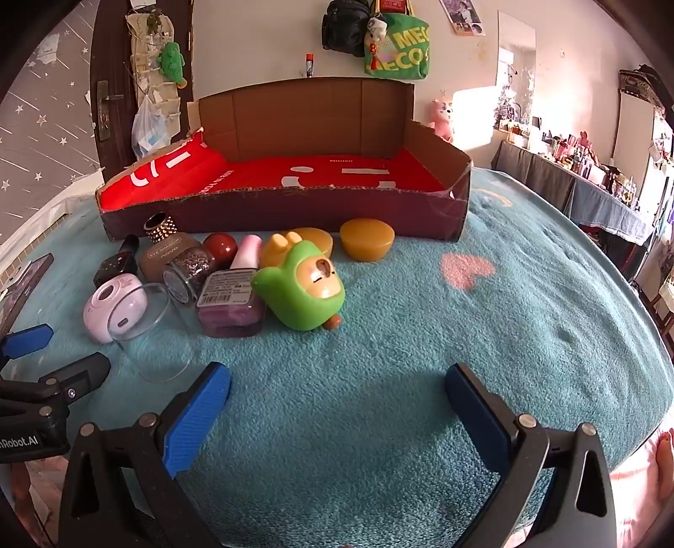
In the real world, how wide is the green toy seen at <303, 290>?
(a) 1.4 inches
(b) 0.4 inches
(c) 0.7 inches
a
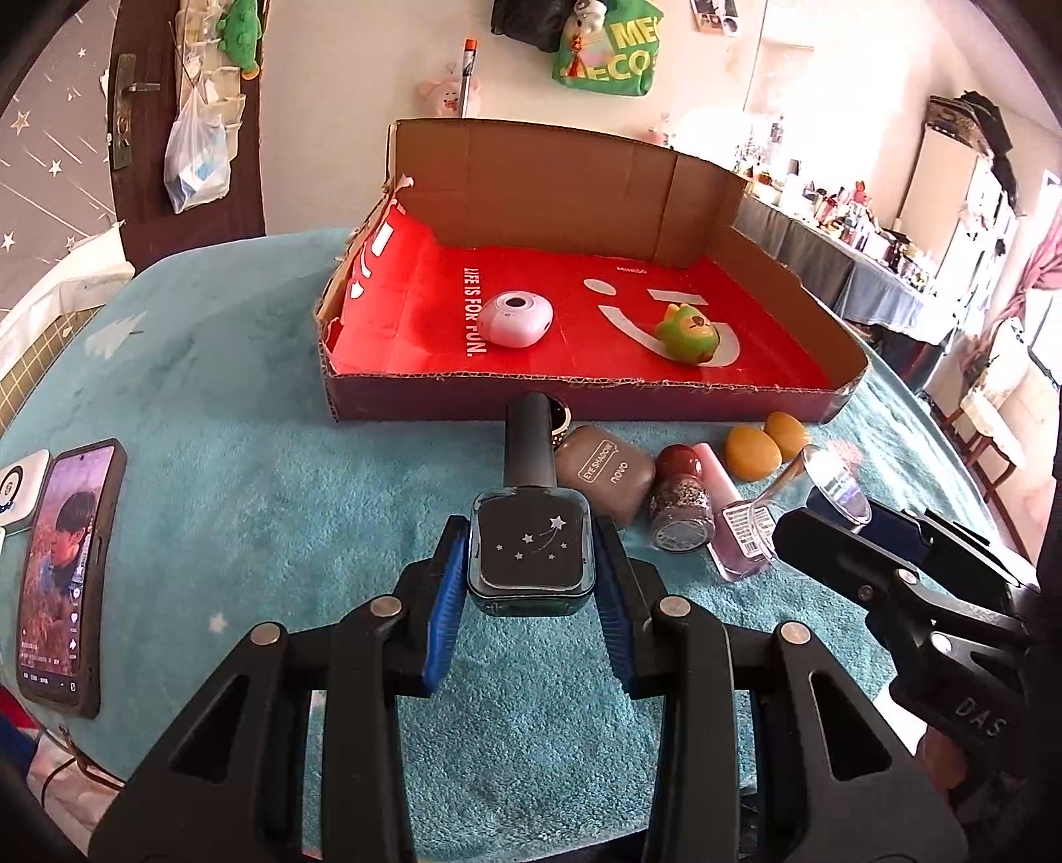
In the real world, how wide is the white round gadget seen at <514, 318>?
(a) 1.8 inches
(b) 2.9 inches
a
